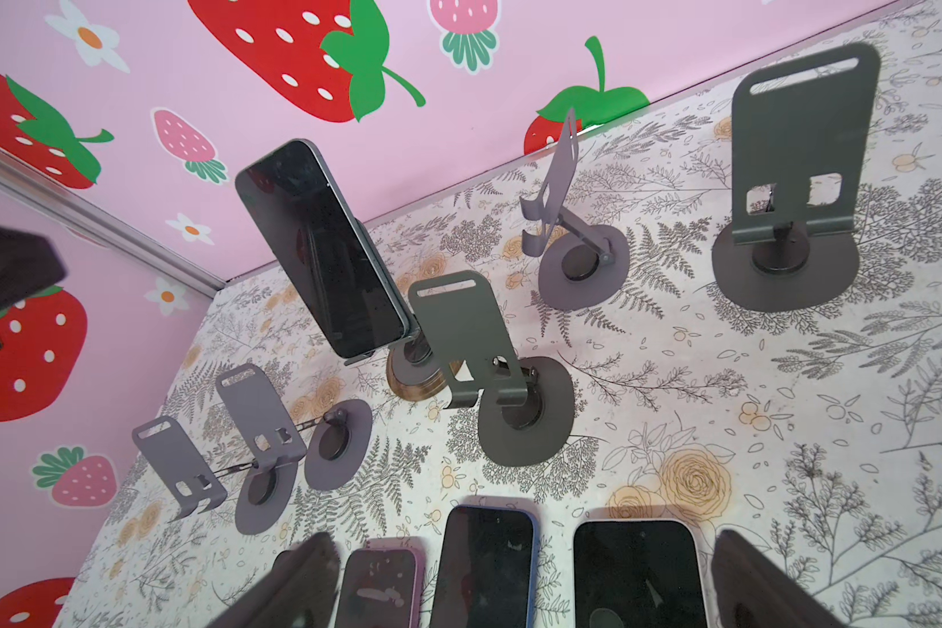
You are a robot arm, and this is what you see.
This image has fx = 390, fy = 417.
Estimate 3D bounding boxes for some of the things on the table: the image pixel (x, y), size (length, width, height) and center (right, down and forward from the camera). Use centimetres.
green phone stand: [801, 125], [8.0, 5.9, 11.8], [17.8, -6.0, 19.8] cm
green phone stand: [527, 406], [8.4, 7.8, 11.6], [0.9, 4.2, 25.8] cm

